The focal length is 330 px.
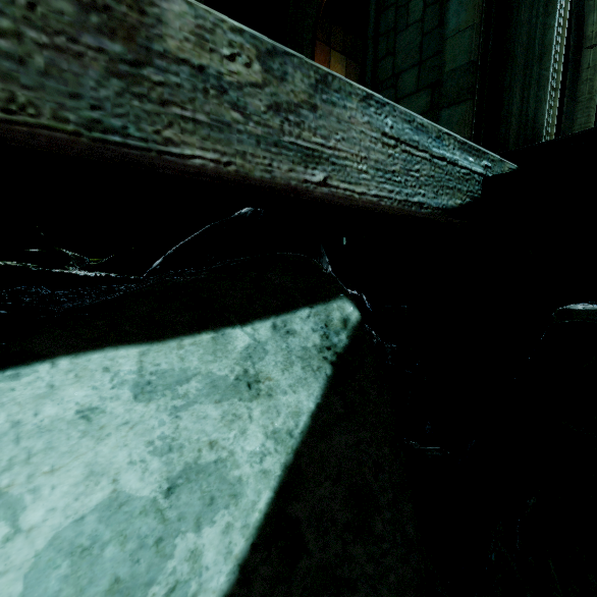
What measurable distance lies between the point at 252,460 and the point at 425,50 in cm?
504

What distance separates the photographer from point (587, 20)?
19.8ft

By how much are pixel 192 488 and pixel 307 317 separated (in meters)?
1.02

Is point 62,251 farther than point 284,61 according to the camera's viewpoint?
Yes

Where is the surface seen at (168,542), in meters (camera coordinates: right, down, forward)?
(-0.41, 0.77, 1.03)

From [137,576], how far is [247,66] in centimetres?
182

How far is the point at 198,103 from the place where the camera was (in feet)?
4.14

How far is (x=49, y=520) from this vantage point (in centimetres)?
95

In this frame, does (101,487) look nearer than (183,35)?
Yes

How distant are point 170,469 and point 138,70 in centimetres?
138

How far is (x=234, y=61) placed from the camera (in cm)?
133

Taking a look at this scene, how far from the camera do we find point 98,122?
109cm

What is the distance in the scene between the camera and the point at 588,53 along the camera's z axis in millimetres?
6084

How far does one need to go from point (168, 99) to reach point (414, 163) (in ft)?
4.85

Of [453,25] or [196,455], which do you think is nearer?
[196,455]

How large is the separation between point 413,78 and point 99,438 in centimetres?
507

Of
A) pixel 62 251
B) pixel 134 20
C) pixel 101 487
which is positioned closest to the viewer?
pixel 101 487

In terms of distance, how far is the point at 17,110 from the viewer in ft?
3.21

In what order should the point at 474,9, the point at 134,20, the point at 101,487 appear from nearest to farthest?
the point at 101,487, the point at 134,20, the point at 474,9

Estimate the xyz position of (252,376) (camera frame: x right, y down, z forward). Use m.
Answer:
(-0.21, 0.37, 1.53)

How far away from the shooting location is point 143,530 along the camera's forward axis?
40.3 inches

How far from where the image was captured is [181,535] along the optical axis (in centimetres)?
105

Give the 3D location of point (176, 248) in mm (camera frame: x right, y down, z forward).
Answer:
(-1364, -563, 3729)
